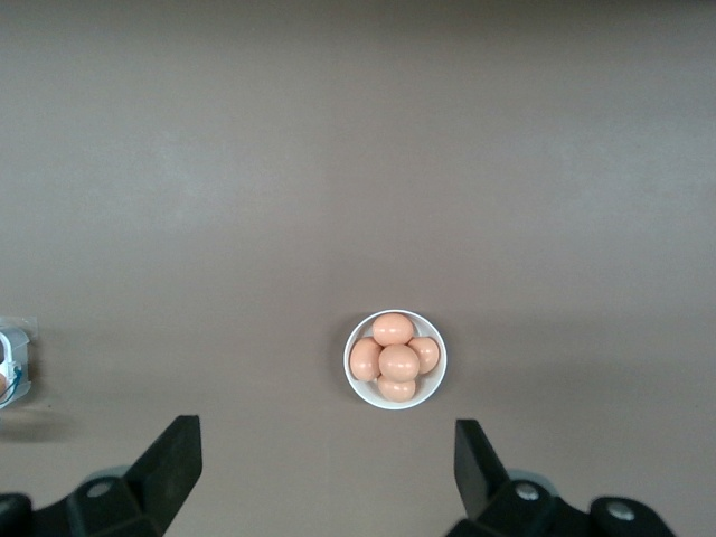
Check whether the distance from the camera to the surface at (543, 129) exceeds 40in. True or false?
false
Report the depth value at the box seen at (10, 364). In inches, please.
20.7in
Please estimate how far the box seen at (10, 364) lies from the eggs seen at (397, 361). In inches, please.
18.6in
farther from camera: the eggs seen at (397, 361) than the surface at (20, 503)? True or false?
true
